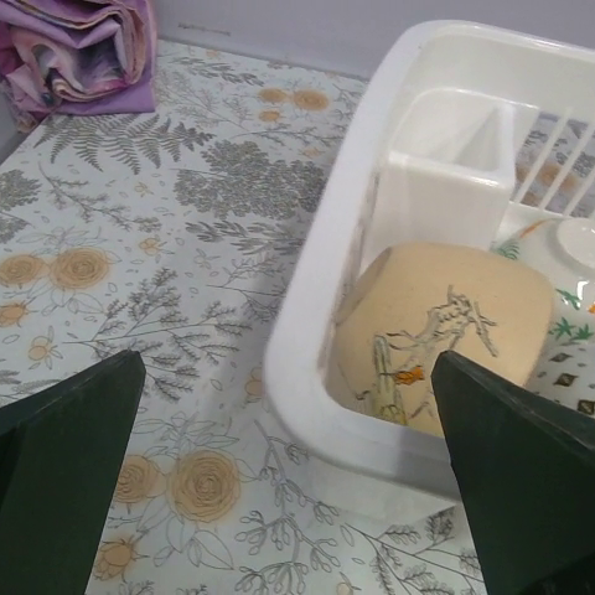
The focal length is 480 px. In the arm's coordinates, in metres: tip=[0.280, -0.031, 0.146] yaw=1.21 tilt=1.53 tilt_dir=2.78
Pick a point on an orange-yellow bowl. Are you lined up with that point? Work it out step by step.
Orange-yellow bowl: pixel (445, 327)
Spot straight below the gripper: (287, 365)
Gap right in the picture ≈ 0.065 m
Gap up in the picture ≈ 0.034 m
Picture right, in the arm's axes = (cos(yaw), sin(yaw)) = (cos(1.21), sin(1.21)) = (0.353, 0.936)
Picture up, in the arm's axes = (-sin(yaw), cos(yaw)) = (-0.936, 0.353)
Move = gap right · picture right + gap up · picture up = 0.065 · (0.353, 0.936) + 0.034 · (-0.936, 0.353) = (-0.009, 0.073) m
Goal = tip + move = (0.280, -0.031) + (-0.009, 0.073) = (0.271, 0.042) m
Length of the move = √((-0.009)² + 0.073²) = 0.074 m
Lined up (within 0.02 m)? 0.074 ≥ 0.02, so no
